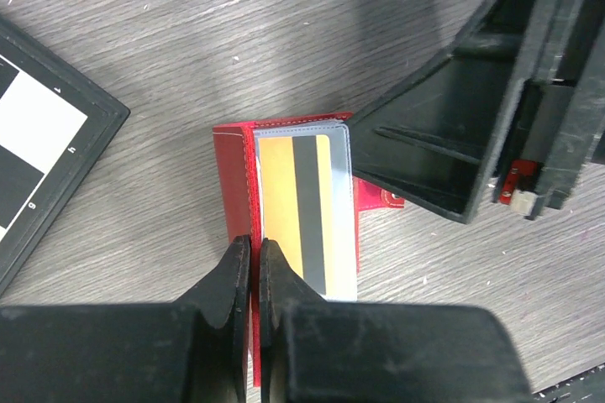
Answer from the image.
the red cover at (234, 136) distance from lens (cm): 14.9
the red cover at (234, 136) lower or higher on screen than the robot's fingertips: higher
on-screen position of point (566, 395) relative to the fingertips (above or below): below
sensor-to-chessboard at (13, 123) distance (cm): 17.5
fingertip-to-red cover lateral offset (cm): left: 0.7
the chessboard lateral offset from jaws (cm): left: 11.6
